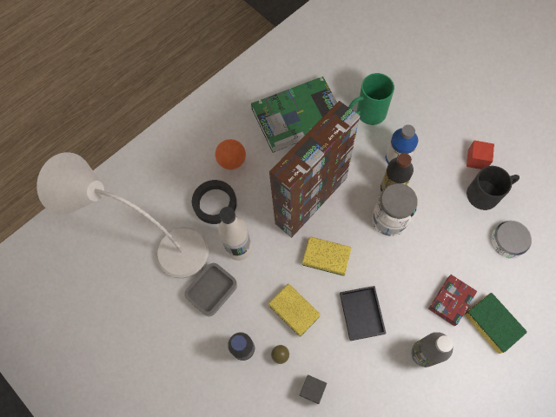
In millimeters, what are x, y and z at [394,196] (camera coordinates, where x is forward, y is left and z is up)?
(1154, -255, 26)

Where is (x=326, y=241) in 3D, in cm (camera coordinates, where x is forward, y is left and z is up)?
(123.4, -11.2, -7.5)

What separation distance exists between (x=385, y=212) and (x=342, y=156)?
153 mm

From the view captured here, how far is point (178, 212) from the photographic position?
1.298 m

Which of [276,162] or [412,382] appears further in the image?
[276,162]

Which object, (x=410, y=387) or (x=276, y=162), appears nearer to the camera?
(x=410, y=387)

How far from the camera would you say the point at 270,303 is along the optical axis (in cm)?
118.4

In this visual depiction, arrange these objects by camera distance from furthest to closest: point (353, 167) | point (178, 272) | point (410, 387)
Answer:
1. point (353, 167)
2. point (178, 272)
3. point (410, 387)

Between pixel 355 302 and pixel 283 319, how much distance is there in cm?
16.9

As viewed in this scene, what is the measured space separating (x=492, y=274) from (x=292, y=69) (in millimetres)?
731

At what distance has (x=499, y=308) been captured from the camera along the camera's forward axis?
45.39 inches

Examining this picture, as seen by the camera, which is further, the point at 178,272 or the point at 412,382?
the point at 178,272

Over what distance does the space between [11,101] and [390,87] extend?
166.4 centimetres

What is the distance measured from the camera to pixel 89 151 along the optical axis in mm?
2140

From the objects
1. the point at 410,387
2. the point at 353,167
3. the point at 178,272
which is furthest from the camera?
the point at 353,167

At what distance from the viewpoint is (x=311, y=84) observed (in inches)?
54.42

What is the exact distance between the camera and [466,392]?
1.127 metres

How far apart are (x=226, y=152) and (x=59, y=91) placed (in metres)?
1.292

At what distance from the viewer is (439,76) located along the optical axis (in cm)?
141.5

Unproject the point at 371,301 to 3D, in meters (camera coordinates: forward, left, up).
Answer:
(1.201, -0.211, -0.211)

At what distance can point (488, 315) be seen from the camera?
114.8cm

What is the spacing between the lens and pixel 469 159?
4.256ft

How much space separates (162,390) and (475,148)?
0.910m
